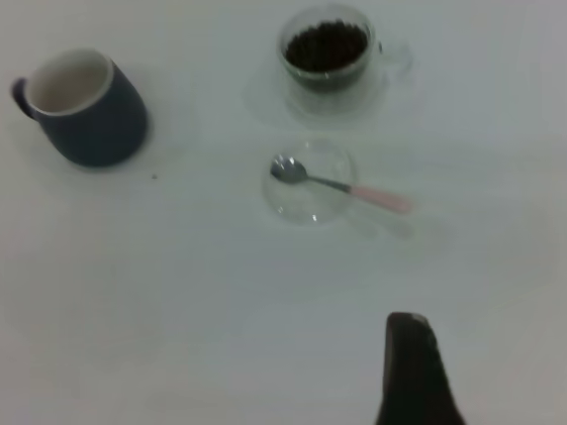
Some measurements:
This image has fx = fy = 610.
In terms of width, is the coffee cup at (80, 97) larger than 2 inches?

yes

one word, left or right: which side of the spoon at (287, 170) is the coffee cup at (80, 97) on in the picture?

left

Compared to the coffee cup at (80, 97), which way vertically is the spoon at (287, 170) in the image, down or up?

down

